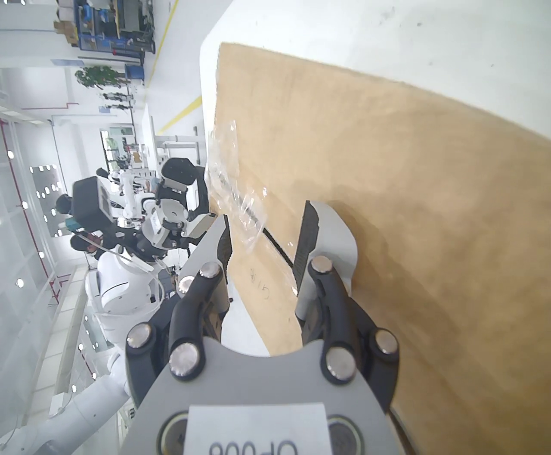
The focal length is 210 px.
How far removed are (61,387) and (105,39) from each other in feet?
24.262

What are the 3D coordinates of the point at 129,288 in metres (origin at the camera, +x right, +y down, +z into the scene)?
(-0.222, 0.107, 0.325)

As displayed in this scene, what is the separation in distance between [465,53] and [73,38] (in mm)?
6419

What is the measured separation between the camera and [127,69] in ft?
14.749

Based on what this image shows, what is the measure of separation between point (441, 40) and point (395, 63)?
0.043m

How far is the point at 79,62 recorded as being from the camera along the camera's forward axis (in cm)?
408.8

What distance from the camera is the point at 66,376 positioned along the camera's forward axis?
4.233 m

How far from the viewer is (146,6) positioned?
3502 millimetres

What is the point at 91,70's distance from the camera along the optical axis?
169.53 inches

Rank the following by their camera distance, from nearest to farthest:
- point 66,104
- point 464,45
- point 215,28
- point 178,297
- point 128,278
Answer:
point 178,297, point 464,45, point 128,278, point 215,28, point 66,104

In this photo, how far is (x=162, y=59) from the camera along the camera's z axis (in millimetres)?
3443

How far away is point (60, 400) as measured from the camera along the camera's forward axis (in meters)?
3.517

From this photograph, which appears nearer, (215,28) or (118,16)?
(215,28)

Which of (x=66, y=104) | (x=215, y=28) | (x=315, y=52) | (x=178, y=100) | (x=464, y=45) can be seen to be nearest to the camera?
(x=464, y=45)

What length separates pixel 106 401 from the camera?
0.424 metres

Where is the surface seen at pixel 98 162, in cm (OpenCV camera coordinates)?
(-493.3, -170.3, 579.8)

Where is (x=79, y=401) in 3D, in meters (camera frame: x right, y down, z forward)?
(-0.411, 0.393, 0.404)

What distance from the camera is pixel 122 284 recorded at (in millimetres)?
323

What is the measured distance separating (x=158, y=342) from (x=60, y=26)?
6506mm

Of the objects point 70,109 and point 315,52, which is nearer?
point 315,52

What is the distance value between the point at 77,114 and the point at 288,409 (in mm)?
8115

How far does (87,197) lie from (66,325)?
7363 mm

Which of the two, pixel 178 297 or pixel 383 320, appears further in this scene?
pixel 383 320
